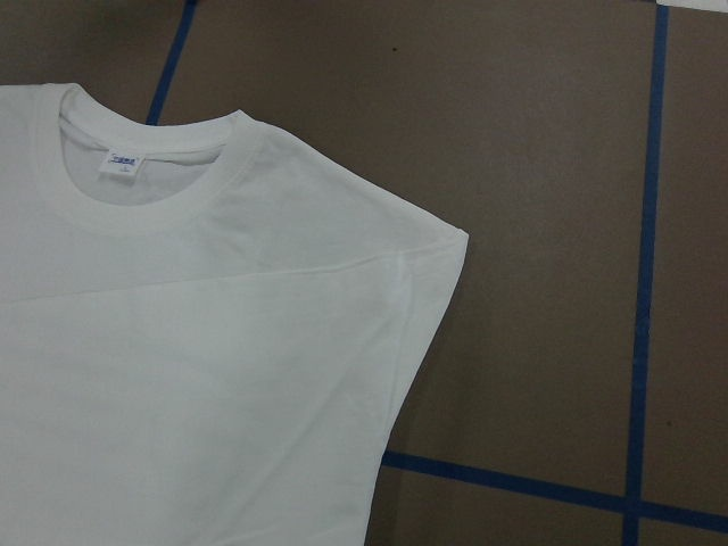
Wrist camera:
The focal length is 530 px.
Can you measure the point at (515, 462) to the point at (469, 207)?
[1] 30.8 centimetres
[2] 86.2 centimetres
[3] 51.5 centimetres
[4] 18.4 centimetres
[4]

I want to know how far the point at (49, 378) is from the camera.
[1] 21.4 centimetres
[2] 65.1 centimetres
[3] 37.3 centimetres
[3]

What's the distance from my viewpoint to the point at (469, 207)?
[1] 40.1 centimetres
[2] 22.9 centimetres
[1]

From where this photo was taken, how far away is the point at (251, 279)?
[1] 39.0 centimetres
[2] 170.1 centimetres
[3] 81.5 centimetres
[1]

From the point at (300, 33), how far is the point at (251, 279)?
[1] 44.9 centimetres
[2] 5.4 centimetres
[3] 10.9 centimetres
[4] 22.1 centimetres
[4]

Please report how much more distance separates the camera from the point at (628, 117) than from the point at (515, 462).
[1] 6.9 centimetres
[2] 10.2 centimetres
[1]

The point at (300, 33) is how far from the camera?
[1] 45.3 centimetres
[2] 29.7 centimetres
[1]

